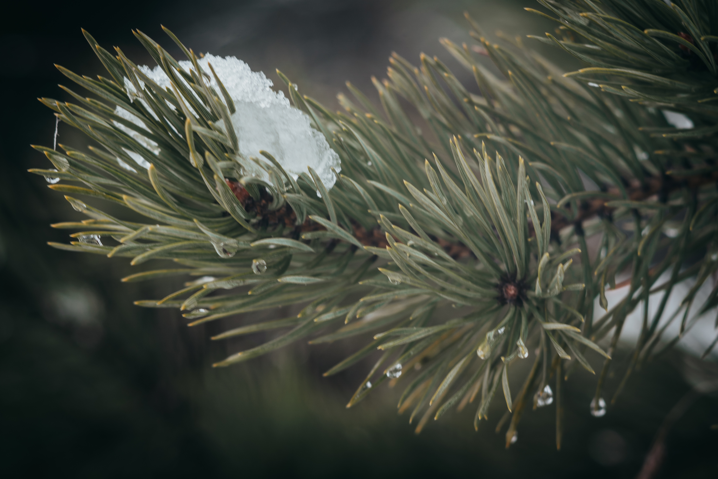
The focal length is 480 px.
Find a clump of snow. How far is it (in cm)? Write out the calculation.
Pixel: (252, 118)
Endpoints: (139, 67), (339, 159)
Size in pixels = sqrt((339 - 139)^2 + (159 - 67)^2) = 220 px
True size: about 6.0 cm
Depth = focal length * true size / size in pixels = 480 * 6.0 / 220 = 13.1 cm
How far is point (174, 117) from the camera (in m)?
0.12
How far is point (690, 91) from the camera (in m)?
0.14
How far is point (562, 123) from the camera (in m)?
0.17
